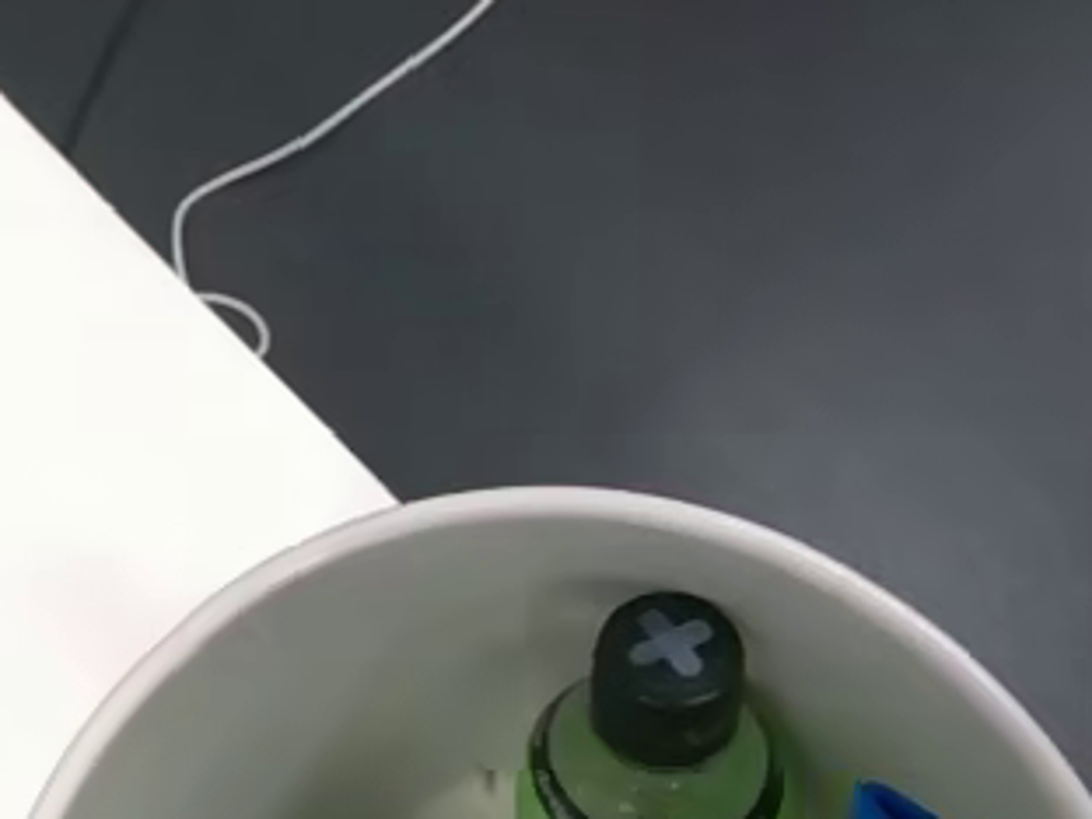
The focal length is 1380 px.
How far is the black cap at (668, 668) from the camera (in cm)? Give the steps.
True size ≈ 3.6 cm
Edge pixels: (660, 768), (675, 593)
Size in the image = √((675 − 660)² + (768 − 593)²) = 176 px
Depth = focal length × true size ÷ size in the image = 1380 × 3.6 ÷ 176 = 28.2 cm
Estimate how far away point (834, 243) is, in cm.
130.2
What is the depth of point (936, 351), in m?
1.247
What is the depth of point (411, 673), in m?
0.349
